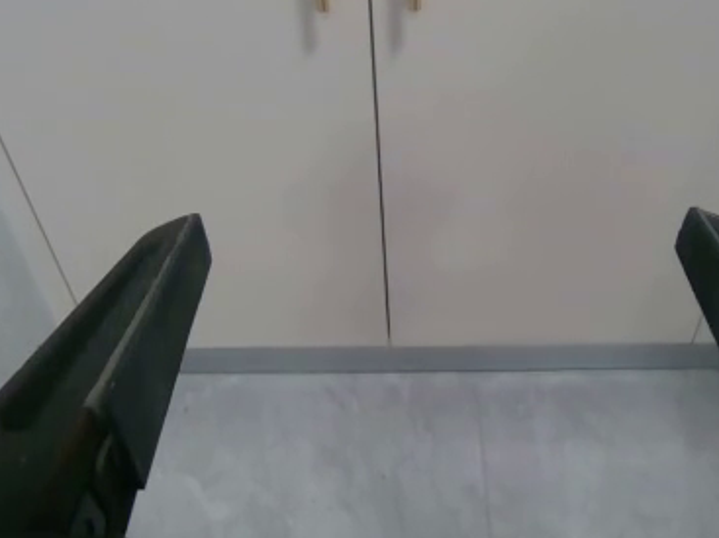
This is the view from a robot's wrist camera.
Operator: Compute the depth of the cabinet doors seen at (559, 116) in camera coordinates. Answer in millimeters. Leave out the unit.
Robot: 648
Operator: is the point at (420, 57) nearer to camera compared to the point at (651, 212)
Robot: Yes
Operator: How far does the point at (236, 288) lie from the point of view of this shot, in millimeters? Leave out the unit.
Robot: 819
Operator: I'd like to know the distance between the point at (236, 288) and the cabinet doors seen at (559, 116). Answer in millimeters. Leave out the unit.
Robot: 444
Operator: Depth estimate for the point at (226, 484), please. Answer in millimeters. Leave out the unit.
Robot: 852
